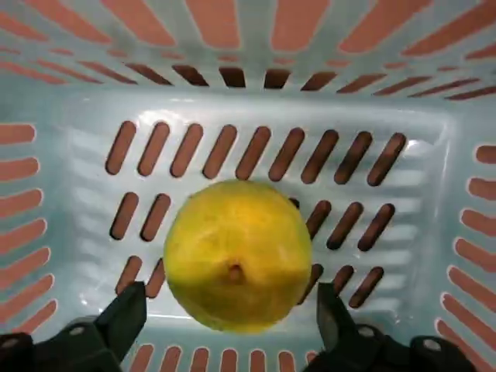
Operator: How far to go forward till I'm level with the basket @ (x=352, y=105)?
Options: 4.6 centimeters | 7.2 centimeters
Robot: 4.6 centimeters
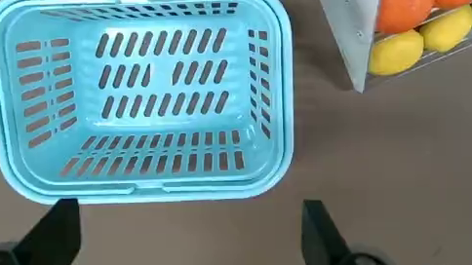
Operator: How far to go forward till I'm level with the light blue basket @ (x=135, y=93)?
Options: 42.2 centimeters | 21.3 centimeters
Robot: 42.2 centimeters
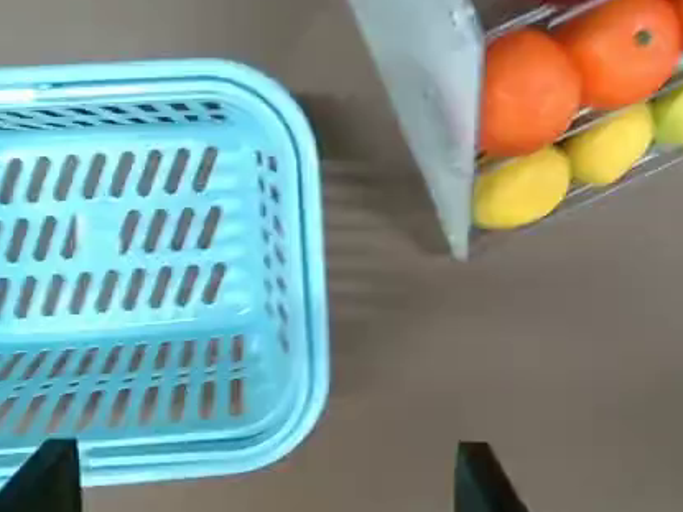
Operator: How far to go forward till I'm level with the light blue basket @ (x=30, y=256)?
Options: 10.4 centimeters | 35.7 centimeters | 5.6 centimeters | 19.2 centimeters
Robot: 35.7 centimeters
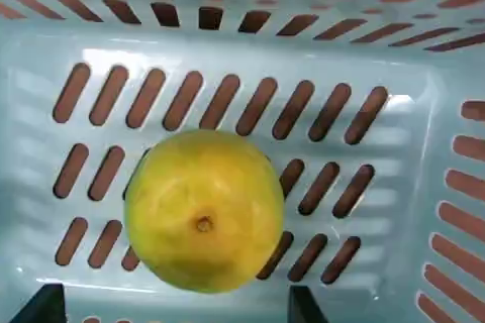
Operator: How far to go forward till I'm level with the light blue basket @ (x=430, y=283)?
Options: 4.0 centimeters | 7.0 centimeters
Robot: 7.0 centimeters
